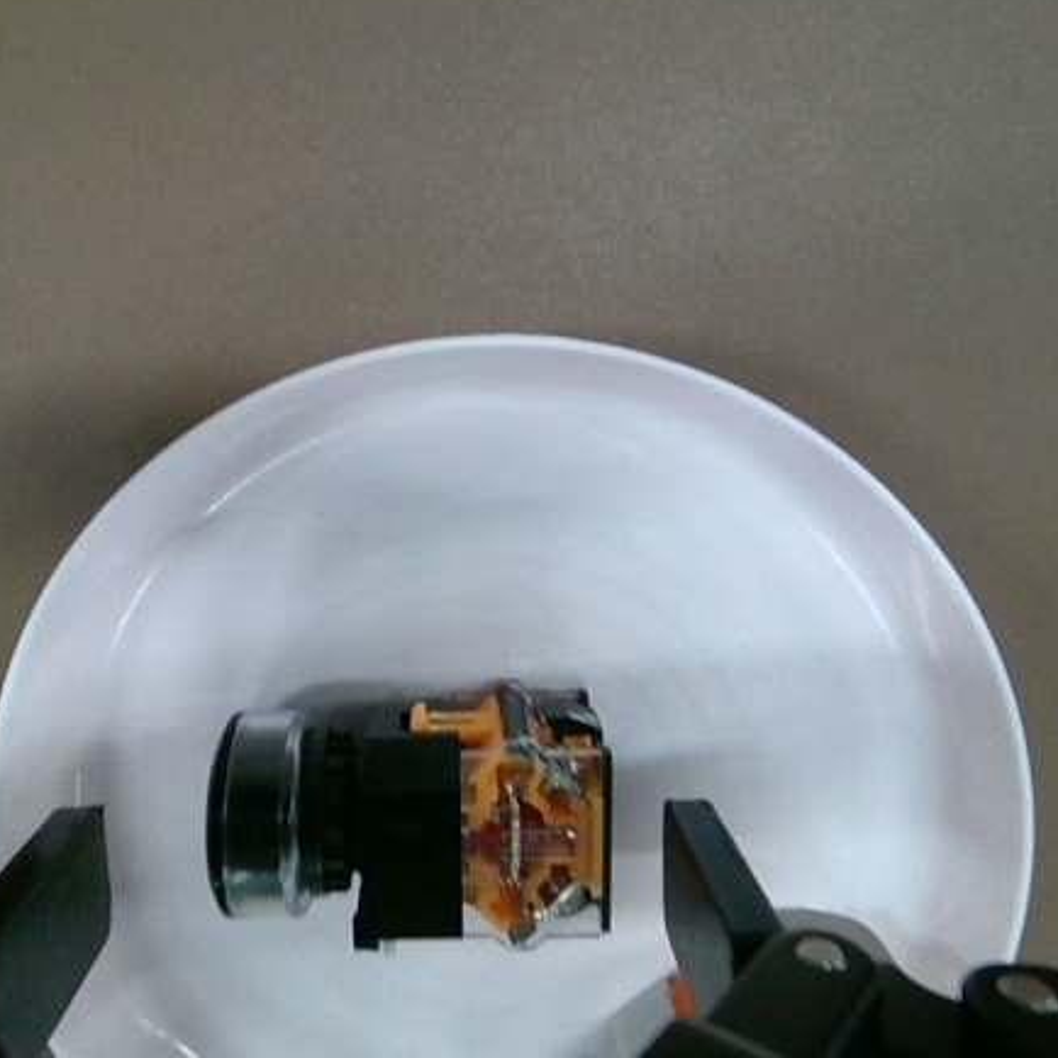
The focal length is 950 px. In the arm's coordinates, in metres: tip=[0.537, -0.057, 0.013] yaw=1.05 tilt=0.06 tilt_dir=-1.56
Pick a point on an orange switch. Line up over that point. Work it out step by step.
Orange switch: pixel (405, 834)
Where the gripper would land: (384, 820)
Error right in the image ≈ 0.004 m
Error up in the image ≈ 0.000 m
Image right, in the arm's axes = (cos(yaw), sin(yaw)) = (cos(1.05), sin(1.05)) = (0.498, 0.867)
Image up, in the arm's axes = (-sin(yaw), cos(yaw)) = (-0.867, 0.498)
Move = error right × image right + error up × image up = 0.004 × (0.498, 0.867) + 0.000 × (-0.867, 0.498) = (0.002, 0.003) m
Goal = tip + move = (0.537, -0.057) + (0.002, 0.003) = (0.539, -0.054) m
Distance to move = √(0.002² + 0.003²) = 0.004 m
Already lined up (within 0.02 m)? 0.004 < 0.02, so yes
